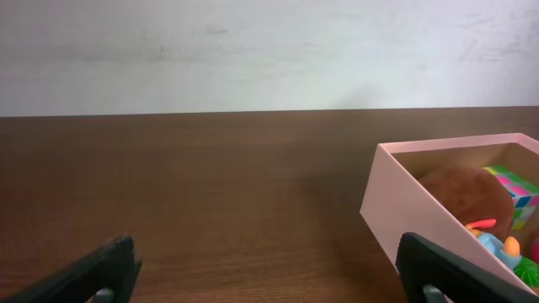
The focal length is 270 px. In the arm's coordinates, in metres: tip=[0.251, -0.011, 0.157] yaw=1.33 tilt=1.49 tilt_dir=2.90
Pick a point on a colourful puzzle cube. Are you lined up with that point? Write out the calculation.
Colourful puzzle cube: pixel (523, 189)
Spot straight below the gripper: below the picture
Gap right in the picture ≈ 0.286 m
Gap up in the picture ≈ 0.173 m
Picture right, in the arm's axes = (cos(yaw), sin(yaw)) = (cos(1.33), sin(1.33)) = (0.238, 0.971)
Picture up, in the arm's axes = (-sin(yaw), cos(yaw)) = (-0.971, 0.238)
Move = gap right × picture right + gap up × picture up = 0.286 × (0.238, 0.971) + 0.173 × (-0.971, 0.238) = (-0.100, 0.319) m
Target = tip + move = (0.251, -0.011) + (-0.100, 0.319) = (0.151, 0.308) m
Distance to move = √((-0.100)² + 0.319²) = 0.334 m
Lined up (within 0.02 m)? 0.334 ≥ 0.02, so no
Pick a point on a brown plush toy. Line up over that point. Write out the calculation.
Brown plush toy: pixel (468, 190)
Spot straight below the gripper: below the picture
Gap right in the picture ≈ 0.208 m
Gap up in the picture ≈ 0.155 m
Picture right, in the arm's axes = (cos(yaw), sin(yaw)) = (cos(1.33), sin(1.33)) = (0.238, 0.971)
Picture up, in the arm's axes = (-sin(yaw), cos(yaw)) = (-0.971, 0.238)
Move = gap right × picture right + gap up × picture up = 0.208 × (0.238, 0.971) + 0.155 × (-0.971, 0.238) = (-0.101, 0.239) m
Target = tip + move = (0.251, -0.011) + (-0.101, 0.239) = (0.150, 0.228) m
Distance to move = √((-0.101)² + 0.239²) = 0.259 m
Lined up before moving (within 0.02 m)? 0.259 ≥ 0.02, so no
